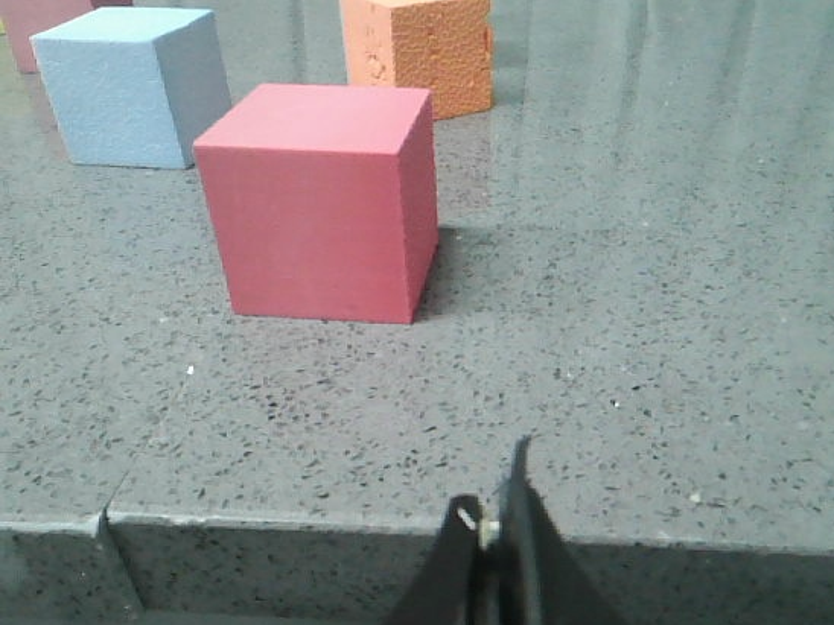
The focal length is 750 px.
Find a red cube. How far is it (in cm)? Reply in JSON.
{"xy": [320, 201], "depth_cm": 22.8}
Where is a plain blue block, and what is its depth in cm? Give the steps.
Pixel: (125, 82)
Edge pixels: (50, 106), (225, 71)
Size in pixels = sqrt((225 - 50)**2 + (106 - 71)**2) = 178 px
Actual size ~ 8.3 cm
Distance = focal length * actual size / size in pixels = 750 * 8.3 / 178 = 35.0 cm
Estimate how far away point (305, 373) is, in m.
0.230
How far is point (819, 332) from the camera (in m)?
0.245
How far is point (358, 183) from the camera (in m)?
0.223
